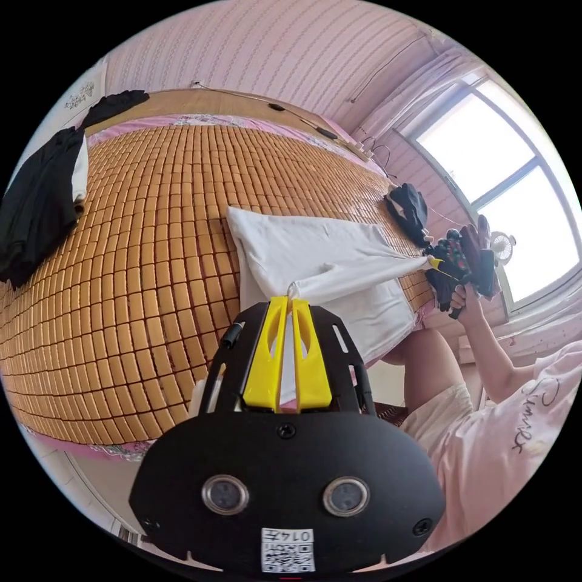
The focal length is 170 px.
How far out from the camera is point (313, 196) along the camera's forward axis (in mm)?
462

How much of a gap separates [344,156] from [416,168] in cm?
116.9

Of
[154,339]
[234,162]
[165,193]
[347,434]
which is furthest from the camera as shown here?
[234,162]

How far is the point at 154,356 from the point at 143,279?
0.120 meters

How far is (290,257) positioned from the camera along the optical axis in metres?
0.336

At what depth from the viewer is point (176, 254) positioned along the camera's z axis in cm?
23.9

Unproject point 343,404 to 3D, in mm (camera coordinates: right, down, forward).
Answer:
(19, 42, 57)

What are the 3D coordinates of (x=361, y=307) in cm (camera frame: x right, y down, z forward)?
(15.7, 2.6, 38.1)

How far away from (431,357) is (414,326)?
0.424 feet

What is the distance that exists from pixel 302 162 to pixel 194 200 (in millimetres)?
447

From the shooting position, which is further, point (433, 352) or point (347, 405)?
point (433, 352)

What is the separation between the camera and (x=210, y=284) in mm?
253

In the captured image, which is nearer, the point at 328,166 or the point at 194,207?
the point at 194,207

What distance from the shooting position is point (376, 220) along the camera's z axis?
60.0 centimetres

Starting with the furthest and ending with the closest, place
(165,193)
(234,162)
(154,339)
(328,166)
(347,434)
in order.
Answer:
(328,166)
(234,162)
(165,193)
(154,339)
(347,434)

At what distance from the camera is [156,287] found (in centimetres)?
21.1

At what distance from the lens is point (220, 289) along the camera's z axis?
10.21 inches

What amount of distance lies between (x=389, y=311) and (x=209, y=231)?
0.477m

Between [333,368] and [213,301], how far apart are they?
22.9cm

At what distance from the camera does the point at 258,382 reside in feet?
0.215

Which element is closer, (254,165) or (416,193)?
(254,165)

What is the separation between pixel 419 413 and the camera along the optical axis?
0.317 meters

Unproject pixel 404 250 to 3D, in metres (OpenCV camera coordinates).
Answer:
(0.475, -0.201, 0.633)
